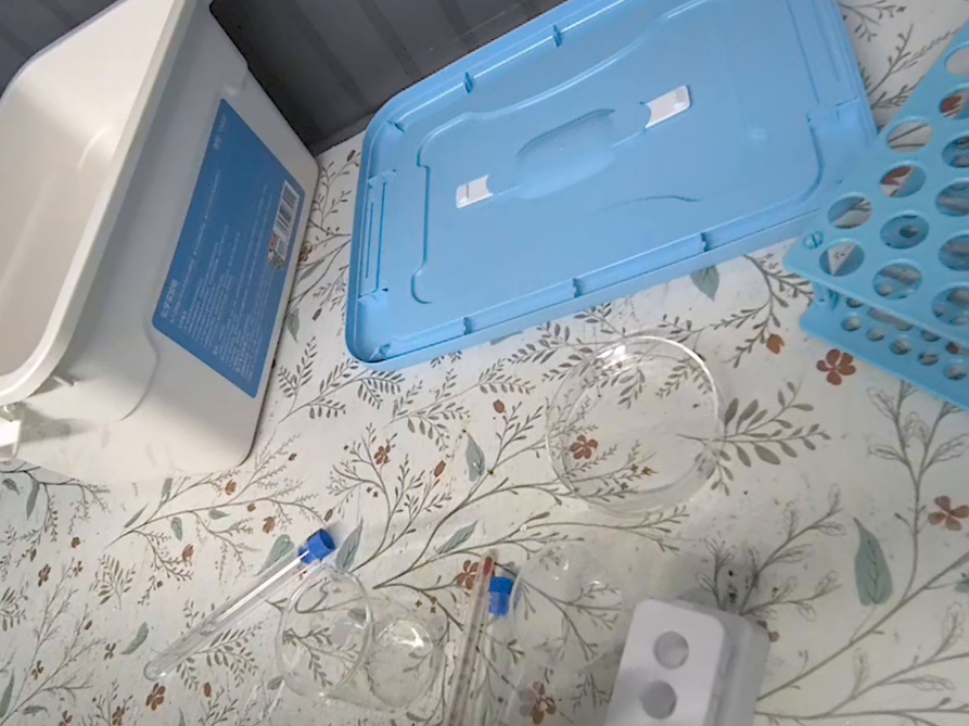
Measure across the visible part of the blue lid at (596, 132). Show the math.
True size ≈ 33.7 cm
Edge pixels: (355, 215), (849, 46)
Apparent size = √((849 - 355)² + (215 - 46)²) = 522 px
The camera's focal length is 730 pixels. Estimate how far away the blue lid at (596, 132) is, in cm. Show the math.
Depth = focal length · true size / apparent size = 730 · 33.7 / 522 = 47.1 cm
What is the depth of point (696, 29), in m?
0.470
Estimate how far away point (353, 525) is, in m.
0.461
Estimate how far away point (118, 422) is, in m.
0.456
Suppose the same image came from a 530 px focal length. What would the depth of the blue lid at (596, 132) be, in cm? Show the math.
Depth = focal length · true size / apparent size = 530 · 33.7 / 522 = 34.2 cm
